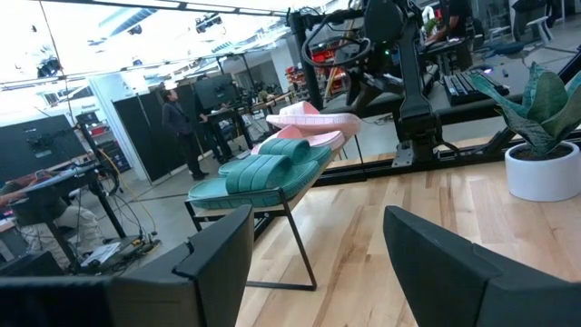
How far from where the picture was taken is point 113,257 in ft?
9.217

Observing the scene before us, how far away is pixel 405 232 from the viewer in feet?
0.291

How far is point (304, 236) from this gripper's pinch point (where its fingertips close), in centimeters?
54.0

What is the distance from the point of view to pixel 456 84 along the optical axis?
1075 millimetres

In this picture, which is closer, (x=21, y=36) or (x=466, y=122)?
(x=466, y=122)

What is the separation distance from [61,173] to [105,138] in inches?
79.63

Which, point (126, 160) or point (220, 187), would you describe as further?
point (126, 160)

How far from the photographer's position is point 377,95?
60.0 cm

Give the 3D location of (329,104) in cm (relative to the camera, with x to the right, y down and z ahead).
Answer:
(15.3, -26.1, 123.0)

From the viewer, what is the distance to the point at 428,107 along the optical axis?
670mm

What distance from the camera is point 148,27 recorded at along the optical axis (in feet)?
15.138

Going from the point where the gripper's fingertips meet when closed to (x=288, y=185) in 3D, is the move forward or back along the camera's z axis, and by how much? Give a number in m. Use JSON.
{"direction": "forward", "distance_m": 0.334}

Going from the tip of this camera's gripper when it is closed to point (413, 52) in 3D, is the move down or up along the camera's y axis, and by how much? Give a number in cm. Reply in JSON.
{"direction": "up", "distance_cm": 27.8}

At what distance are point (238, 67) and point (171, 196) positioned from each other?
7.813 ft

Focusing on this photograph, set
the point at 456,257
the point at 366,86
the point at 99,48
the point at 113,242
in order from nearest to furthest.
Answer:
the point at 456,257 → the point at 366,86 → the point at 113,242 → the point at 99,48

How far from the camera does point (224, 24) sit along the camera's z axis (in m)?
4.935

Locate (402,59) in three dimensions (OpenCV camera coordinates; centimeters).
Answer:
(25.2, -24.6, 67.4)

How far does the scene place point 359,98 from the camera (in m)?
0.628

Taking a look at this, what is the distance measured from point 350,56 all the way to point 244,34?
16.413ft

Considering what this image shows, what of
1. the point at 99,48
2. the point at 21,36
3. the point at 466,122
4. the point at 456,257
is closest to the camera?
the point at 456,257

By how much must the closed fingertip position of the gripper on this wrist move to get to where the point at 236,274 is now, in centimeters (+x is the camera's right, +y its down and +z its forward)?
(-2.6, 1.2, -2.7)

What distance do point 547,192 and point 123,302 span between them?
625 millimetres

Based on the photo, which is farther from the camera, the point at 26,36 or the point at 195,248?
the point at 26,36

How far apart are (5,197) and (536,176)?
3.643 metres

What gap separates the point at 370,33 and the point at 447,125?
58.8 centimetres

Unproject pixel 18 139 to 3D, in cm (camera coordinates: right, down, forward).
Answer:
(-232.6, -23.0, 246.5)

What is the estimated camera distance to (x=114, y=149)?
4.657 m
